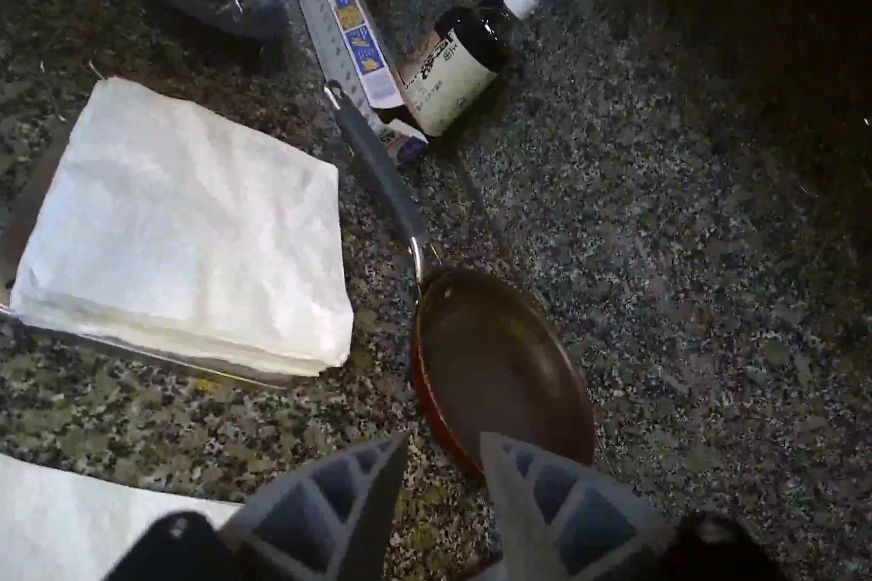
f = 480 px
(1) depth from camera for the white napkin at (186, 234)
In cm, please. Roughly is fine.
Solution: 25 centimeters.
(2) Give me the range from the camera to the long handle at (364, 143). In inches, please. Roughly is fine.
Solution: 15 inches.
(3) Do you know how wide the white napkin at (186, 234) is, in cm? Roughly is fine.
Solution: 17 centimeters.
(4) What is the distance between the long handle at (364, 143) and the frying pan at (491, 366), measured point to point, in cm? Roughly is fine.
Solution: 22 centimeters.
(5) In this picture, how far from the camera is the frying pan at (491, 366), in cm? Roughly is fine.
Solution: 43 centimeters.
